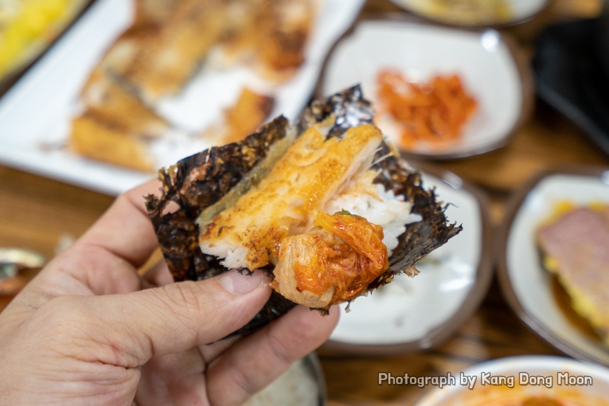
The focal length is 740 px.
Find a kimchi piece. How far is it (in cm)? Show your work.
Position in the image: (330, 260)
Endpoints: (273, 287), (382, 234)
Size in pixels = √((382 − 273)² + (287 − 234)²) = 121 px
Real size ≈ 3.3 cm
Distance from the camera = focal length × real size / size in pixels = 740 × 3.3 / 121 = 20.2 cm
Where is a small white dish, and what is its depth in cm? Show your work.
Position in the image: (429, 62)
Endpoints: (336, 45), (529, 103)
Size in pixels = √((529 − 336)² + (103 − 45)²) = 202 px
Real size ≈ 11.4 cm
Distance from the camera = focal length × real size / size in pixels = 740 × 11.4 / 202 = 41.8 cm
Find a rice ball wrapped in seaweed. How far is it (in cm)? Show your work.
Position in the image: (300, 210)
Endpoints: (151, 217), (439, 202)
Size in pixels = √((439 − 151)² + (217 − 202)²) = 288 px
Real size ≈ 8.6 cm
Distance from the camera = focal length × real size / size in pixels = 740 × 8.6 / 288 = 22.1 cm
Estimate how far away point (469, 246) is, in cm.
31.7
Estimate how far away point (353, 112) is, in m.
0.235
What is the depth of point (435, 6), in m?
0.468
